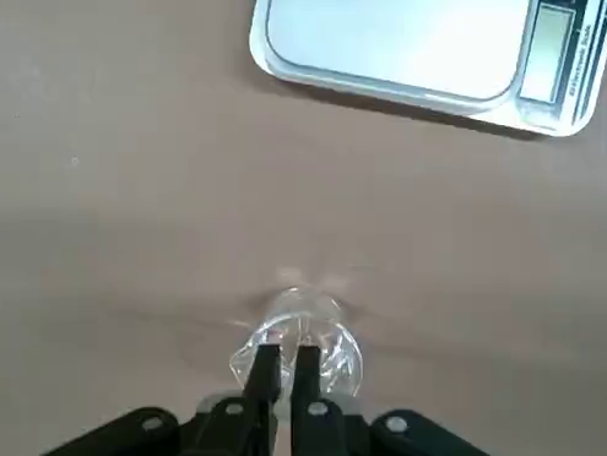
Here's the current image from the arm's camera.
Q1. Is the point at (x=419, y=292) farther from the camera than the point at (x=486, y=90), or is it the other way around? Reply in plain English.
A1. It's the point at (x=419, y=292).

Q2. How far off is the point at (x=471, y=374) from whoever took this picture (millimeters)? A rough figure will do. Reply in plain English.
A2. The point at (x=471, y=374) sits about 305 mm away.

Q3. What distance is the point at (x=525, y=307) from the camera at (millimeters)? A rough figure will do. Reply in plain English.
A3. About 300 mm from the camera.

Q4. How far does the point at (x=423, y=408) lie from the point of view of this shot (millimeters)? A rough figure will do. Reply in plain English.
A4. It's about 307 mm away.

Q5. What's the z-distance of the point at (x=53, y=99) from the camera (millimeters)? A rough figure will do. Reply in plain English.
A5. It's roughly 290 mm from the lens.

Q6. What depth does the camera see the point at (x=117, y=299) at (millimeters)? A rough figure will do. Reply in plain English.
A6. 301 mm or so.

